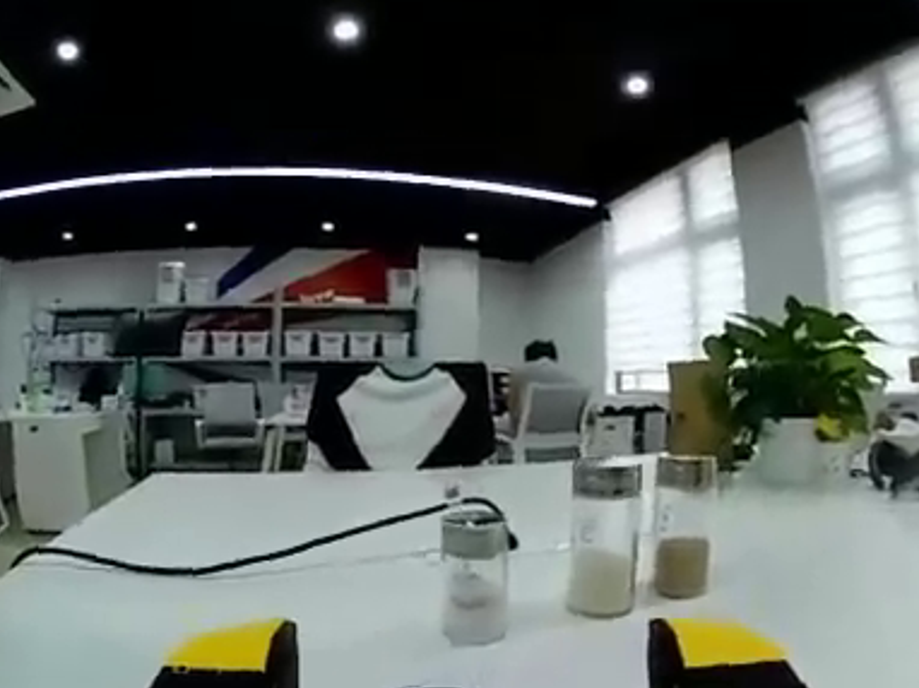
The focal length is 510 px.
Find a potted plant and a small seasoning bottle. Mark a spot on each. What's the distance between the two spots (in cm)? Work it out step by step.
Potted plant: pixel (795, 371), depth ~ 79.1 cm
Small seasoning bottle: pixel (475, 540), depth ~ 32.5 cm
Offset across the image ~ 59.6 cm
Depth offset = 79.1 - 32.5 = 46.6 cm
Distance = sqrt(offset across the image**2 + depth offset**2) = sqrt(59.6**2 + 46.6**2) = 75.7 cm
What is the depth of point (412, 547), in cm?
54.9
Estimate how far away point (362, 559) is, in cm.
50.3
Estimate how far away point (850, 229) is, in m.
2.015
